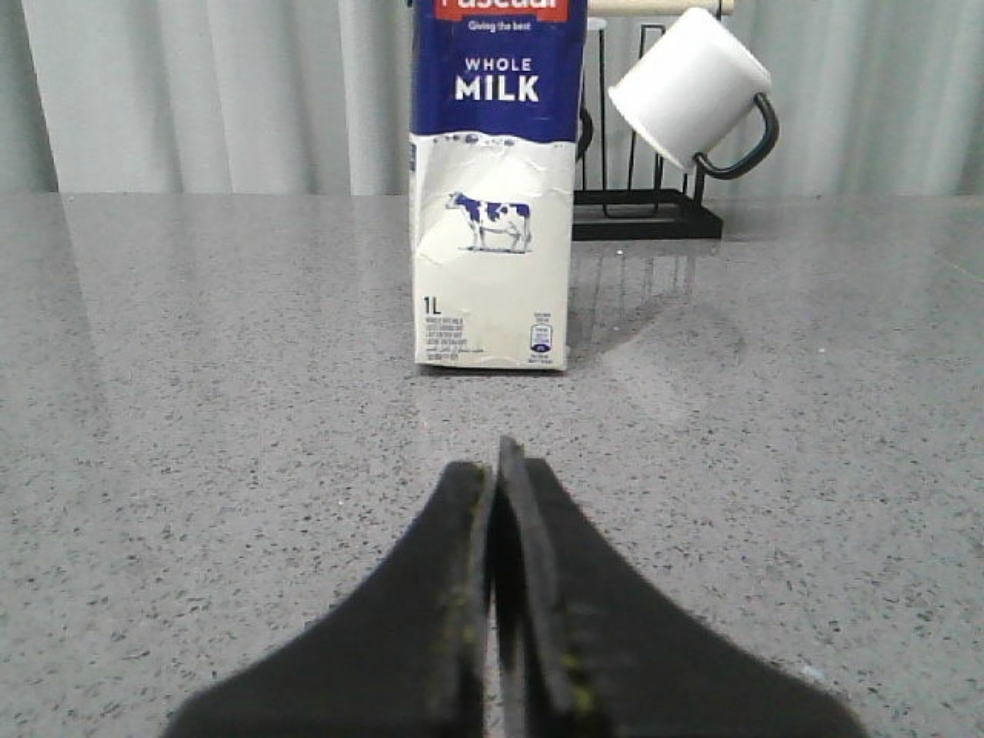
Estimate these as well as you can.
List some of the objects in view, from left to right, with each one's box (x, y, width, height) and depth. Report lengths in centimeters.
1. milk carton: [411, 0, 176, 369], 32.0 cm
2. black dish rack: [572, 23, 151, 218], 67.4 cm
3. white mug: [609, 8, 171, 170], 52.4 cm

